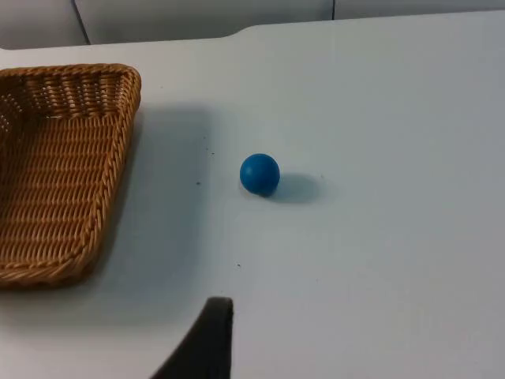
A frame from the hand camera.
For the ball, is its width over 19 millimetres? Yes
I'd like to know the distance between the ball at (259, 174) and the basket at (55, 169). 231 millimetres
